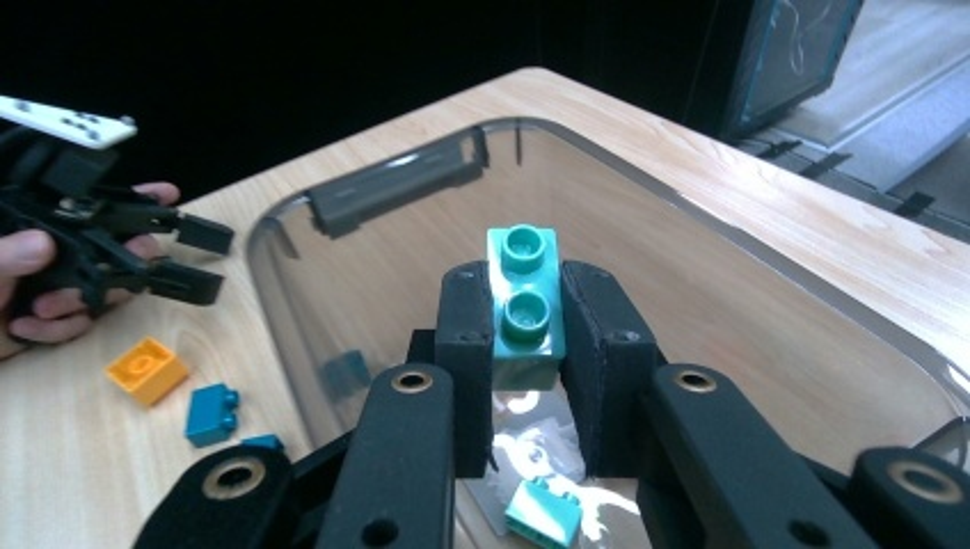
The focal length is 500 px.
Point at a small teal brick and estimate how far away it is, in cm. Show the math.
Position in the image: (211, 428)
Opposite edges: (209, 443), (215, 384)
Apparent size = √((215 − 209)² + (443 − 384)²) = 59 px
Physical size ≈ 3.4 cm
Distance = focal length × physical size / apparent size = 500 × 3.4 / 59 = 28.8 cm
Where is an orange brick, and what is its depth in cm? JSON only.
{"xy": [147, 371], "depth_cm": 30.6}
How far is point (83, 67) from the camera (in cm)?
79.4
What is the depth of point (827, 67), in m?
1.658
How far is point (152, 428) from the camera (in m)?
0.298
